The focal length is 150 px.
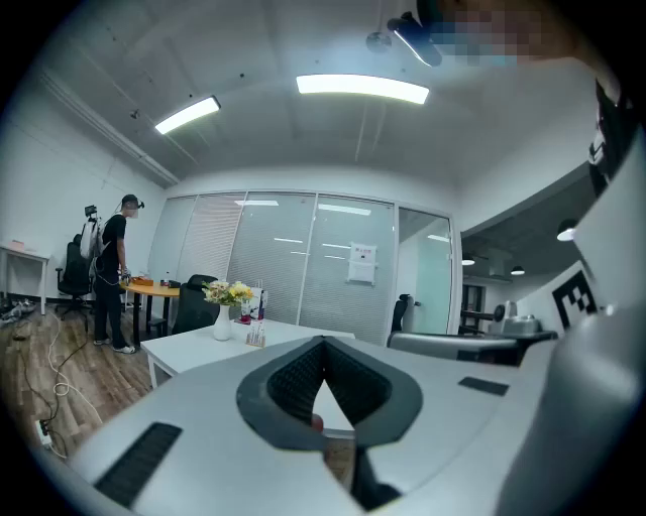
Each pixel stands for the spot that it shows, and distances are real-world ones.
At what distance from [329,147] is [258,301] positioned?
2489 mm

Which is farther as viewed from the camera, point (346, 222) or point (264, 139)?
point (264, 139)

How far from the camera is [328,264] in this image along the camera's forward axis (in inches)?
70.99

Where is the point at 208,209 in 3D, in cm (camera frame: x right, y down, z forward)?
(-190.4, -84.2, 214.8)

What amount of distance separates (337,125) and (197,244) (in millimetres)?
2932

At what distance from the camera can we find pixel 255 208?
2.056 m

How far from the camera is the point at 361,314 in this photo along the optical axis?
65.32 inches

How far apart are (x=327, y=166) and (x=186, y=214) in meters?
2.637

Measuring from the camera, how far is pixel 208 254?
197.7 cm

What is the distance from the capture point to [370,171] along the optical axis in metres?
2.034

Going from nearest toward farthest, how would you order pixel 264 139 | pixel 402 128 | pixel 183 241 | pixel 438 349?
pixel 438 349
pixel 402 128
pixel 183 241
pixel 264 139

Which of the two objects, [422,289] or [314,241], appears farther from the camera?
[422,289]

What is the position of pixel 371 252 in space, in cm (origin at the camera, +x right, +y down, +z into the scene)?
(61.2, -7.9, 179.8)

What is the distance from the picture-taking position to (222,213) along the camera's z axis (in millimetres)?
2098

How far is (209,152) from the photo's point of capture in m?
2.462

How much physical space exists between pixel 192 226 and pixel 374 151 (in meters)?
3.293

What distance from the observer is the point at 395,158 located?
6.703 ft

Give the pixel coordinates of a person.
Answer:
(111, 273)
